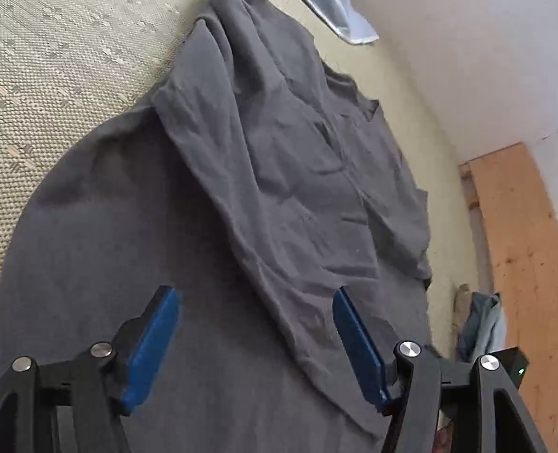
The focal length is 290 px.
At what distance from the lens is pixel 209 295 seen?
13.6 cm

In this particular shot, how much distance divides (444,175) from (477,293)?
41.9cm

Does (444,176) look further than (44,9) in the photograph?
Yes

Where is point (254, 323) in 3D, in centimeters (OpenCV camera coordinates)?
(-1.3, 5.3, 15.2)

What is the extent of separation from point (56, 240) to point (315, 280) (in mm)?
158

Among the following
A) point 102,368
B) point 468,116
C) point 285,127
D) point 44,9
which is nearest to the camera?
point 102,368

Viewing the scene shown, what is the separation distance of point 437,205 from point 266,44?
534 mm

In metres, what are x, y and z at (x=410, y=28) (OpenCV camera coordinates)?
(0.516, -0.730, 0.838)

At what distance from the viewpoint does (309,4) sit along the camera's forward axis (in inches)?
16.25

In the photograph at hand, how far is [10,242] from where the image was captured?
0.242ft

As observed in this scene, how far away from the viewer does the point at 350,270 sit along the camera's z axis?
9.23 inches

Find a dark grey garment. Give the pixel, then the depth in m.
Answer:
[145, 219], 0.120 m

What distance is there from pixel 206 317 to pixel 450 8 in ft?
4.025

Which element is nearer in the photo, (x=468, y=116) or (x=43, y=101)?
(x=43, y=101)

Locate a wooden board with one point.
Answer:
(520, 266)

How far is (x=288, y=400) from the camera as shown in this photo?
15.5cm

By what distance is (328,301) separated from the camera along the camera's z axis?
0.206 m

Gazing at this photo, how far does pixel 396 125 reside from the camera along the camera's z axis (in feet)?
1.721

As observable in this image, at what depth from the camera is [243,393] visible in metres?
0.135
